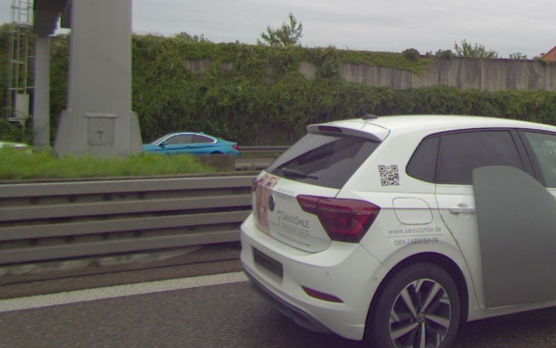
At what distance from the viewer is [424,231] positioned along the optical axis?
3451 mm

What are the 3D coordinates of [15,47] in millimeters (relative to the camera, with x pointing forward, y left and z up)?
(31823, 12834, 6124)

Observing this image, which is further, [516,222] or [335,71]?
[335,71]

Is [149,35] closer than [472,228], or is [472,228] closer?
[472,228]

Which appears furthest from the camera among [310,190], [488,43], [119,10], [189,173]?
[488,43]

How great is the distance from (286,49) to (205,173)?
34273mm

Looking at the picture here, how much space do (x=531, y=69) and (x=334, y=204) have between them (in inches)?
1591

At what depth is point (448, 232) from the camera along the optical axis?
3.51 metres

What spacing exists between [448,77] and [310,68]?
365 inches

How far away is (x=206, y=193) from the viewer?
300cm

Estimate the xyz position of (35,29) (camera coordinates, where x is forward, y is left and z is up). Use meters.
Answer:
(31.93, 11.98, 7.06)

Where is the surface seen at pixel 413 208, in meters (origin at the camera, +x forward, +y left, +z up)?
(3.45, -0.79, -0.20)

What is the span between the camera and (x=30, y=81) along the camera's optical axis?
3272 centimetres

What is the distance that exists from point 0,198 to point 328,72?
1351 inches

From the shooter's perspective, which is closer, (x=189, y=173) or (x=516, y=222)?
(x=189, y=173)

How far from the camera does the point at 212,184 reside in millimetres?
3063

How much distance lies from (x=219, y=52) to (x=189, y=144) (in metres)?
33.9

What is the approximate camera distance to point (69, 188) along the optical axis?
9.58 feet

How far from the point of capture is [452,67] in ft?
125

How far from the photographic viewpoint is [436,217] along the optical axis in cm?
349

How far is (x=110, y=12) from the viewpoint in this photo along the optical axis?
7.76 m

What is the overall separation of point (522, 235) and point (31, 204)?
278 centimetres

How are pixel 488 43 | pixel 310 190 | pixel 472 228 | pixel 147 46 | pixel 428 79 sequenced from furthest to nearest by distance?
pixel 488 43
pixel 428 79
pixel 147 46
pixel 472 228
pixel 310 190
